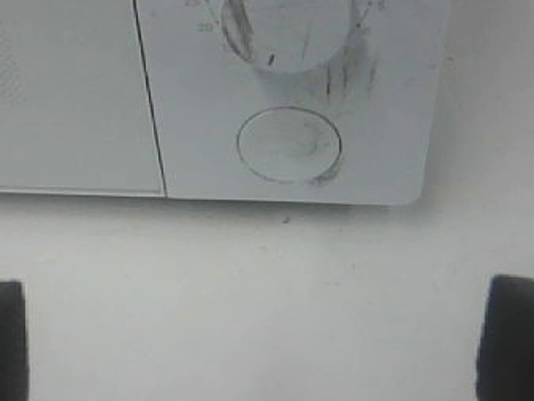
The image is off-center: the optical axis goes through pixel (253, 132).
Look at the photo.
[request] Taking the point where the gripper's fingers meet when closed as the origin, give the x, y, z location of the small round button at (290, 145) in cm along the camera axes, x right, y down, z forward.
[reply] (1.3, -2.6, 15.0)
